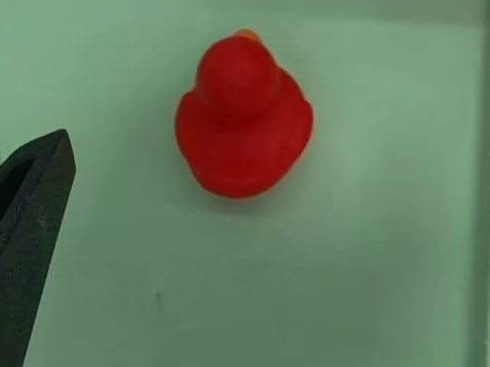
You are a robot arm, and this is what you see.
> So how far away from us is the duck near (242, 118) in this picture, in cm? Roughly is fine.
21 cm
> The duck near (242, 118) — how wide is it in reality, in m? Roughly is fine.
0.04 m
